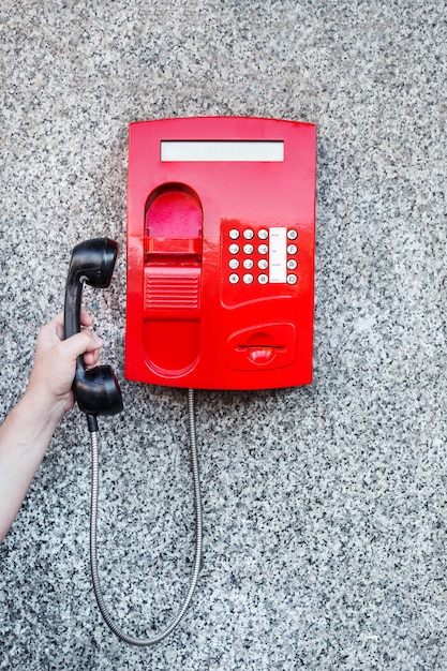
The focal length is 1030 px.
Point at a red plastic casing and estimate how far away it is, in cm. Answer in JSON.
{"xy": [203, 261], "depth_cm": 121.9}
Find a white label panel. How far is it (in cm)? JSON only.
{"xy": [222, 150], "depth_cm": 122.6}
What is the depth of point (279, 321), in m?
1.220
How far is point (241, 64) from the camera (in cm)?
132.6
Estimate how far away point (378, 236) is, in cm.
132.0
